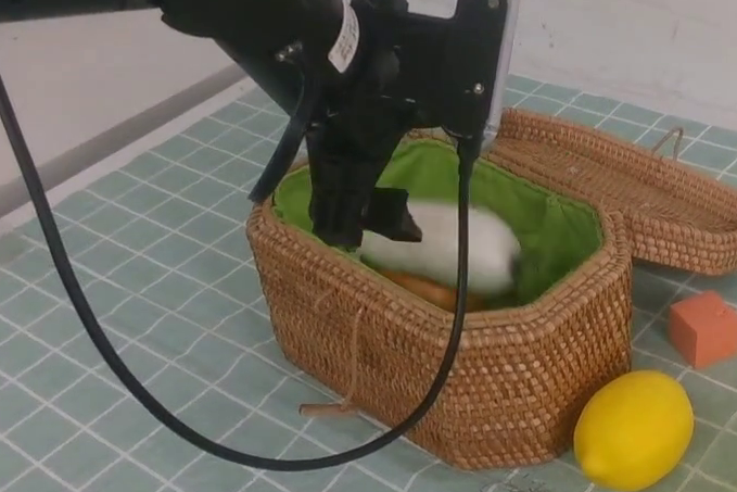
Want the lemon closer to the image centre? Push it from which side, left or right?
right
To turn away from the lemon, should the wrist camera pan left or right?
left
